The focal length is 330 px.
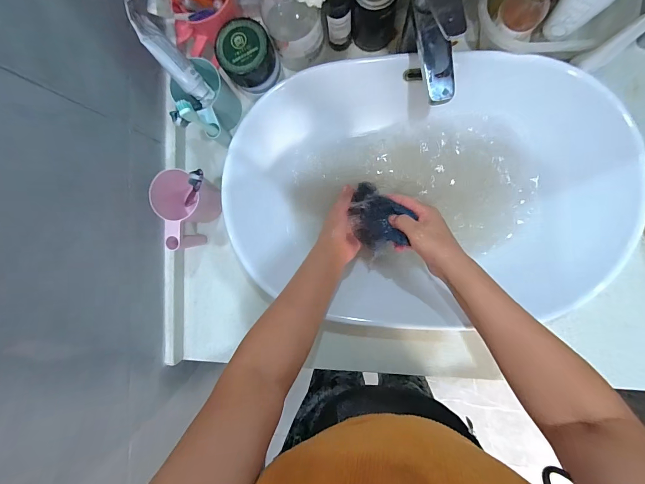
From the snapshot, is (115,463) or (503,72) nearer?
(115,463)

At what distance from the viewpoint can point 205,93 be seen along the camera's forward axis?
47.8 cm

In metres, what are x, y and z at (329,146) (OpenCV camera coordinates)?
(0.011, -0.163, 0.568)

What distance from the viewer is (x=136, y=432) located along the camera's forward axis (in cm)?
45.9

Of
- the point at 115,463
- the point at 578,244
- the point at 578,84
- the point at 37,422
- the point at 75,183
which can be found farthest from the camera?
the point at 578,244

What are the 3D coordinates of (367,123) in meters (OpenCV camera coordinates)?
(0.076, -0.200, 0.563)

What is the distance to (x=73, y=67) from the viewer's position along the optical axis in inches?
14.53

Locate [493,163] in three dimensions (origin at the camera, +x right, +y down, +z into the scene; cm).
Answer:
(28.1, -12.8, 55.2)

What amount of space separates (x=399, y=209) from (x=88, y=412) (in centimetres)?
46.1

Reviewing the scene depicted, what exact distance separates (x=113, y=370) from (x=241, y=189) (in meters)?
0.306

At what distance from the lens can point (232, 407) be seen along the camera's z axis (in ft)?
0.966

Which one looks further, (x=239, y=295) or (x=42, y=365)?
(x=239, y=295)

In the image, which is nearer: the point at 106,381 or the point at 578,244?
the point at 106,381

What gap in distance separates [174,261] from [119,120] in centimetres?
22.7

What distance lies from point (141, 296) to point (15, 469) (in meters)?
0.231

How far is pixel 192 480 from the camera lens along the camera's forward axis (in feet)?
0.753

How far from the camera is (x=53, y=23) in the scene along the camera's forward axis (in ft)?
1.127

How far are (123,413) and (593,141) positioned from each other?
75.0 cm

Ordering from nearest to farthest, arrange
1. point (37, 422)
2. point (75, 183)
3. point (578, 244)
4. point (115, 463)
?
point (37, 422) → point (75, 183) → point (115, 463) → point (578, 244)

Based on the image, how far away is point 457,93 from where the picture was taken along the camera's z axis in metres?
0.536

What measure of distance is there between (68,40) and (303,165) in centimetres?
33.4

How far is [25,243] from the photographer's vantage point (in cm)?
31.2

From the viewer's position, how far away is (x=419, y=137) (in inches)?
22.10
